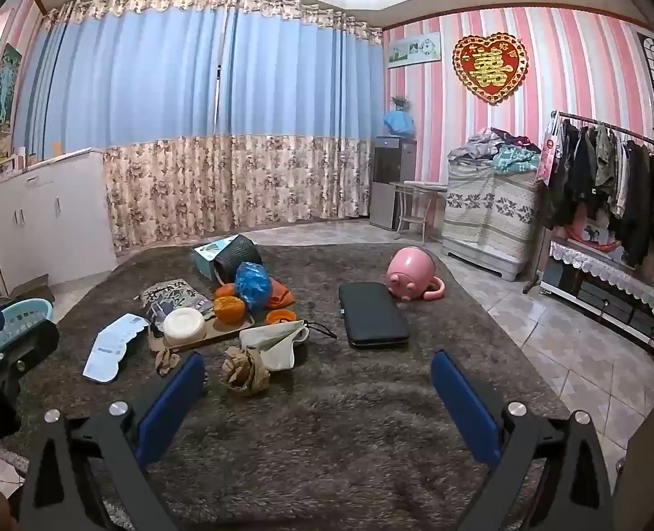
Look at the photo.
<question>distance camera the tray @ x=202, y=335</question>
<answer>320mm.</answer>
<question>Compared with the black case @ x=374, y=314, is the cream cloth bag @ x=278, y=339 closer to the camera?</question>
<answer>Yep.</answer>
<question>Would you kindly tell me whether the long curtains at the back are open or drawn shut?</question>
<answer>Drawn shut</answer>
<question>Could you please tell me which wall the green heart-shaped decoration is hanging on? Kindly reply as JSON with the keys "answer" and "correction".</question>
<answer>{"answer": "It hangs on the pink and white striped wall.", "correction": "The heart-shaped decoration is red with gold, not green."}</answer>
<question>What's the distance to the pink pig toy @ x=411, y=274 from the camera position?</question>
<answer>427mm.</answer>
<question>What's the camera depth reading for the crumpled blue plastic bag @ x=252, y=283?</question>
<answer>381mm.</answer>
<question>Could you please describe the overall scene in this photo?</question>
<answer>The photo shows a room with a dark, shaggy rug on a tiled floor, and two black and blue grippers reach in from the bottom. A cluster of assorted items lies on the rug, along with a black case and a pink rounded object. Behind them are long blue and floral curtains, a pink striped wall with a red heart decoration, and a rack of hanging clothes.</answer>
